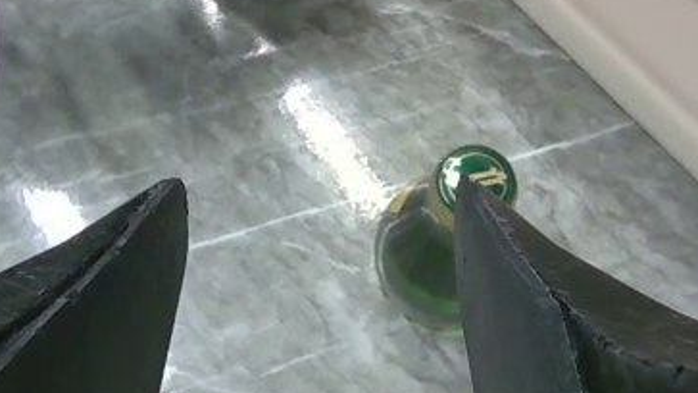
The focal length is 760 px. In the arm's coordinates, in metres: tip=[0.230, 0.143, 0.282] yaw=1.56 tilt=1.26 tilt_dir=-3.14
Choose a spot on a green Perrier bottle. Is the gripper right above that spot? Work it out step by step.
Green Perrier bottle: pixel (416, 268)
Where the gripper would land: (367, 331)
Error right in the picture: about 0.024 m
Error up in the picture: about 0.014 m
Picture right, in the arm's axes = (cos(yaw), sin(yaw)) = (cos(1.56), sin(1.56)) = (0.011, 1.000)
Picture up, in the arm's axes = (-sin(yaw), cos(yaw)) = (-1.000, 0.011)
Move = error right * picture right + error up * picture up = 0.024 * (0.011, 1.000) + 0.014 * (-1.000, 0.011) = (-0.014, 0.024) m
New position = tip + move = (0.230, 0.143) + (-0.014, 0.024) = (0.216, 0.167) m
Length of the move = sqrt((-0.014)^2 + 0.024^2) = 0.028 m
Lined up (within 0.02 m)? 0.028 >= 0.02, so no
